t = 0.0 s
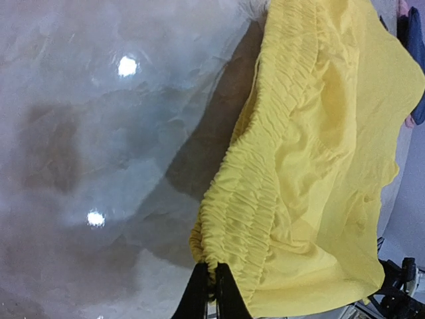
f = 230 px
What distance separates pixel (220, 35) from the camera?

Approx. 154 mm

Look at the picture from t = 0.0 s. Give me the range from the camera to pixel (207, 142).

Approx. 169 mm

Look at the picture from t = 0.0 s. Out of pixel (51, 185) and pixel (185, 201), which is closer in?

Pixel (51, 185)

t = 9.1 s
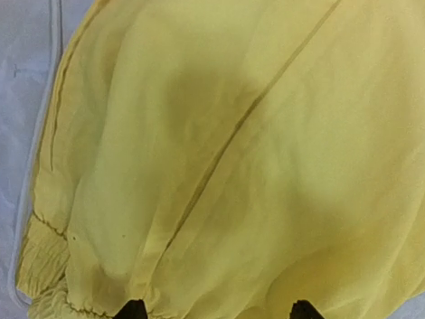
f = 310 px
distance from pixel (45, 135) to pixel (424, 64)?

Approx. 198 mm

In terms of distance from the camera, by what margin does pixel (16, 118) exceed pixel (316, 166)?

Approx. 23 mm

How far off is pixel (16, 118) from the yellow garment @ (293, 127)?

Approx. 152 mm

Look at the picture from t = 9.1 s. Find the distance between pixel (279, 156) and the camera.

Approx. 133 mm

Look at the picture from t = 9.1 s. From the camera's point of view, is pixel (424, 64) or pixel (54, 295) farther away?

Pixel (54, 295)

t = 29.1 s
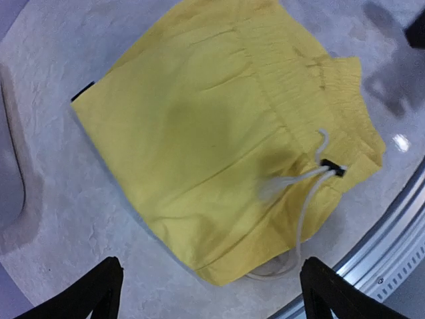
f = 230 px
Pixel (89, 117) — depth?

Approx. 230 mm

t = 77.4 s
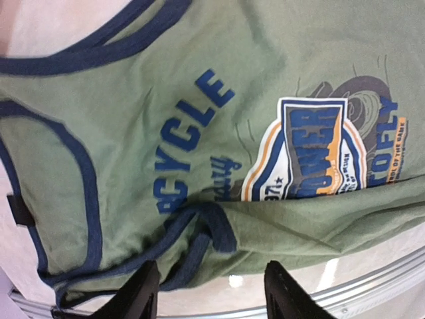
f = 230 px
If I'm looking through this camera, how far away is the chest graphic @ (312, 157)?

Approx. 176 mm

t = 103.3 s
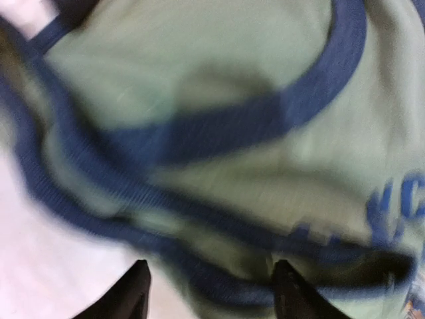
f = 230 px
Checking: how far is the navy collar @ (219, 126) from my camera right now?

Approx. 90 mm

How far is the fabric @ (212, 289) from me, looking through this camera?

Approx. 110 mm

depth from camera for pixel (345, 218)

Approx. 96 mm

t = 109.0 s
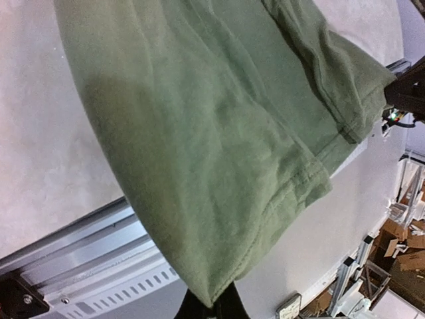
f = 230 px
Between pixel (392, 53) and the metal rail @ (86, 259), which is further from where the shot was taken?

Pixel (392, 53)

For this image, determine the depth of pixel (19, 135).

Approx. 139 mm

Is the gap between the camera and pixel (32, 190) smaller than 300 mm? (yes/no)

Yes

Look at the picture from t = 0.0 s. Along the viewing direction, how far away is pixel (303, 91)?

Approx. 201 mm

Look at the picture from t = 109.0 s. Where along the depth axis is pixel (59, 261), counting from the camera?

Approx. 182 mm

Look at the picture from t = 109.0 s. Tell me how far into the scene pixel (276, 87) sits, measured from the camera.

Approx. 160 mm

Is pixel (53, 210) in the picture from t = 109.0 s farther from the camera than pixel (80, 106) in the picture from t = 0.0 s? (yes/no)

Yes

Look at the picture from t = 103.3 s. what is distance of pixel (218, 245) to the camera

Approx. 104 mm

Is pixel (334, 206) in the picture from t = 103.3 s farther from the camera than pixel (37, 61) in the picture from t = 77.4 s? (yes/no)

No

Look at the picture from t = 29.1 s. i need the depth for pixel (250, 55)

Approx. 200 mm

